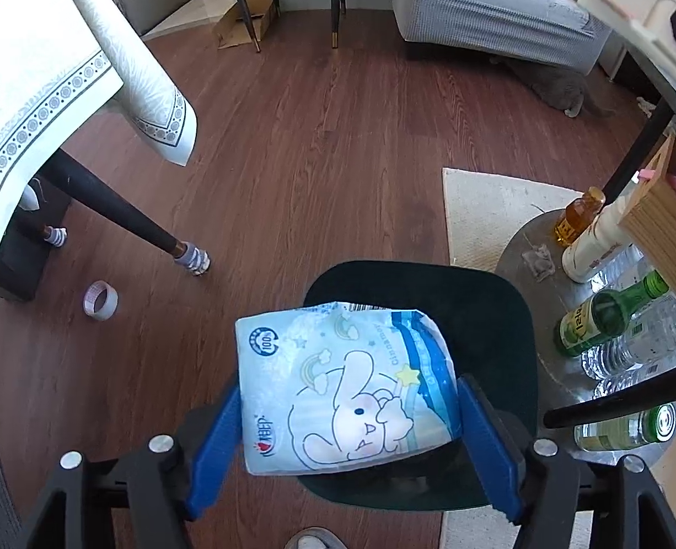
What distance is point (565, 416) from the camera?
315 millimetres

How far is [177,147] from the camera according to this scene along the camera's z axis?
0.37m

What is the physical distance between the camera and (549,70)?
87.7cm

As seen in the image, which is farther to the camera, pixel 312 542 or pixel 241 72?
pixel 241 72

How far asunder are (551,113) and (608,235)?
0.75 meters

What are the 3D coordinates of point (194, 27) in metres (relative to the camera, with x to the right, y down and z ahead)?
(-0.764, -1.302, 1.311)

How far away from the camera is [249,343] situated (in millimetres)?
111

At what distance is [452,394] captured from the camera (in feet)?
0.34

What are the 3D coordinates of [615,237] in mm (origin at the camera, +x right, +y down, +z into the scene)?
(362, -54, 333)

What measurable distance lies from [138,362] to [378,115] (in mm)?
816

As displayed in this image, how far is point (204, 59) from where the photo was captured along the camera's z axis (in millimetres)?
1084

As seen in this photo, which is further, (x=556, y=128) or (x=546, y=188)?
(x=556, y=128)

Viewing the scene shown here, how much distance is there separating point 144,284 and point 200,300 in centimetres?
15.4

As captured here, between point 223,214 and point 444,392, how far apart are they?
0.69m

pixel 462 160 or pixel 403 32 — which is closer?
pixel 462 160

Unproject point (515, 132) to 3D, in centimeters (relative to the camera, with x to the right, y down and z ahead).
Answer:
(48.8, -40.2, 78.9)

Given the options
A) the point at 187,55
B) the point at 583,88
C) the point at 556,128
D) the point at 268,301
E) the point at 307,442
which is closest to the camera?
the point at 307,442

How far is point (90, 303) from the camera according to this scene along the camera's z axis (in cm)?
60.6

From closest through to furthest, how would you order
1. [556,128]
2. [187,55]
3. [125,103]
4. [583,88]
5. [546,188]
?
[125,103] → [546,188] → [556,128] → [583,88] → [187,55]

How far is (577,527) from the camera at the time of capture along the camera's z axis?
1.206 feet

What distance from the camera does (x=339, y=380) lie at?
0.349ft

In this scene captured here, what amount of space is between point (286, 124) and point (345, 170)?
0.785ft

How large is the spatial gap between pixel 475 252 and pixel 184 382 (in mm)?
607
